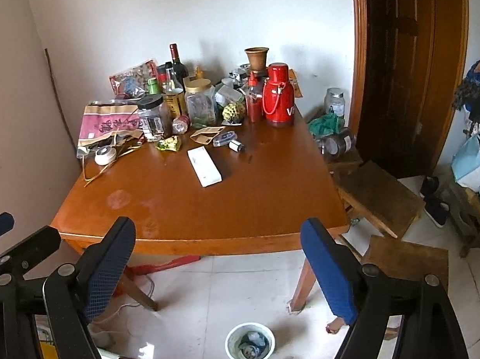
Prompt: Could you tell me whether the red jug seen at (278, 95) would fit into a gap 20 centimeters wide?
Response: Yes.

Prompt: Estimate how far from the lens the red jug seen at (278, 95) is.
Response: About 68.5 centimeters.

